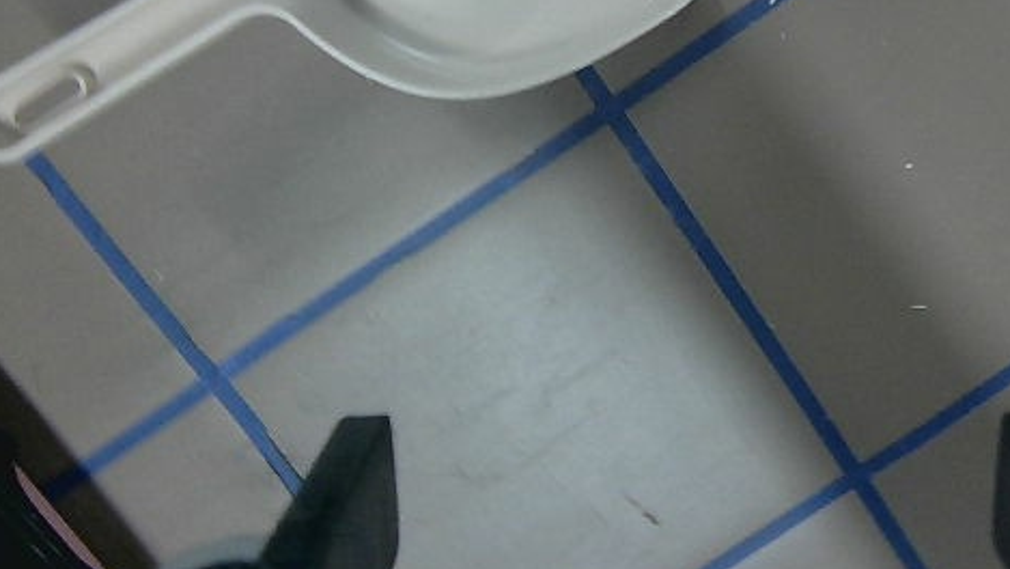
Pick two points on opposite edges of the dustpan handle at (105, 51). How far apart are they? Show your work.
Actual span ≈ 3.0 cm
Opposite edges: (88, 22), (128, 91)
Span in the image = sqrt((128 - 88)^2 + (91 - 22)^2) = 80 px
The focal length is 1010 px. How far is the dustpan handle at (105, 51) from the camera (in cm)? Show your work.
Distance = focal length * actual span / span in the image = 1010 * 3.0 / 80 = 37.9 cm
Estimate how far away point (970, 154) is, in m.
0.511
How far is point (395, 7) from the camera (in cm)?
47.8
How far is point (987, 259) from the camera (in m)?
0.520
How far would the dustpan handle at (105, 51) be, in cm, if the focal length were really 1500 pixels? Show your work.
Distance = focal length * actual span / span in the image = 1500 * 3.0 / 80 = 56.2 cm
